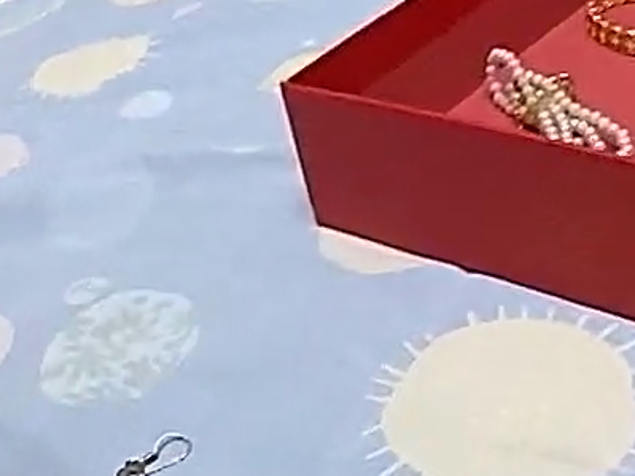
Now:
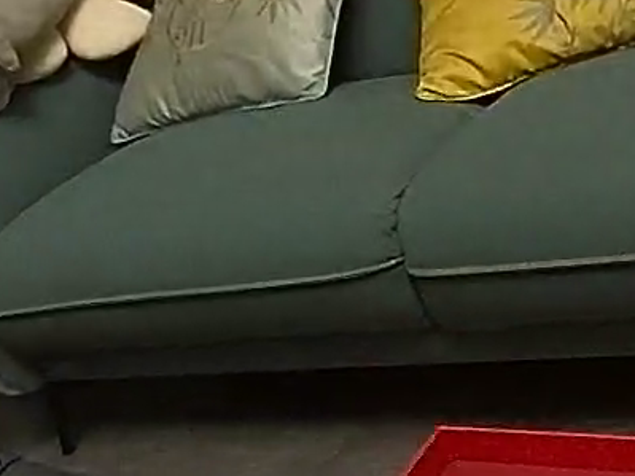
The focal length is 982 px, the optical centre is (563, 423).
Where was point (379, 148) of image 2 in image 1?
out of view
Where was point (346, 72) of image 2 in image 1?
out of view
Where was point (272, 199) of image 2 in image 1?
out of view
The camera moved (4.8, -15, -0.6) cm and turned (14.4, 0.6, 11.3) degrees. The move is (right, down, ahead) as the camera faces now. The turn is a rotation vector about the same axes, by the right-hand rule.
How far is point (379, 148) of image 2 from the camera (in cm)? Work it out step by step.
Same point in image 1: out of view, so can't triangulate
Depth by eye ≈ 106.0 cm
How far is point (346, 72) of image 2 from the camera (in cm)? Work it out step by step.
Same point in image 1: out of view, so can't triangulate
Depth by eye ≈ 138.7 cm
